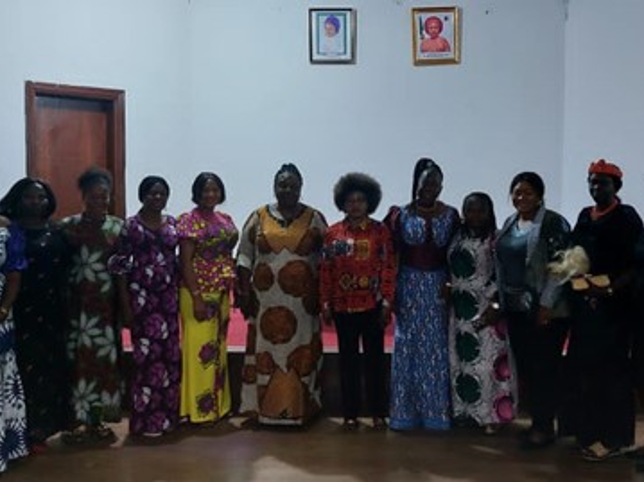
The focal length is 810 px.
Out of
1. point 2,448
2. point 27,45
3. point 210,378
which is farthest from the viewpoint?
point 27,45

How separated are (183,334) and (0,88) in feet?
9.73

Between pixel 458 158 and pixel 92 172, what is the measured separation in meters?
3.73

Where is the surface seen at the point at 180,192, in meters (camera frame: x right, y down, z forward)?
(-1.24, -0.42, 7.13)

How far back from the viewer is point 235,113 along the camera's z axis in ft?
23.1

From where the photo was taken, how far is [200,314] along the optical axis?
413 centimetres

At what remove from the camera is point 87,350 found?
396cm

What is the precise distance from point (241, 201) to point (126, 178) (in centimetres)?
98

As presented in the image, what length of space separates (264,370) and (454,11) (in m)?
3.88

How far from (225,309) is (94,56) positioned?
3.13 metres

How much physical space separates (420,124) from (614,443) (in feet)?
12.3

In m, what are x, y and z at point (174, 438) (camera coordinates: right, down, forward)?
(-0.74, 1.00, 4.12)

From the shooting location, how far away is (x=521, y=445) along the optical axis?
3.91m

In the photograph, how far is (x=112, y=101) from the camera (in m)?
6.62

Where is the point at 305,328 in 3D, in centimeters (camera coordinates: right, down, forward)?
(-8, 45, 418)

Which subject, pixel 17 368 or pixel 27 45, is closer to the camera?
pixel 17 368

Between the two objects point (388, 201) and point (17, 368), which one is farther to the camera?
point (388, 201)

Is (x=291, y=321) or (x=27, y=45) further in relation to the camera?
(x=27, y=45)

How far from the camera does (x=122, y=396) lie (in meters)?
4.48

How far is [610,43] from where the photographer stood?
6.56 metres

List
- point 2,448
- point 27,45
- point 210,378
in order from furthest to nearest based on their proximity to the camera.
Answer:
1. point 27,45
2. point 210,378
3. point 2,448

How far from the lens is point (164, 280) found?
405 cm

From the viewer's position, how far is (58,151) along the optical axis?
6464 millimetres
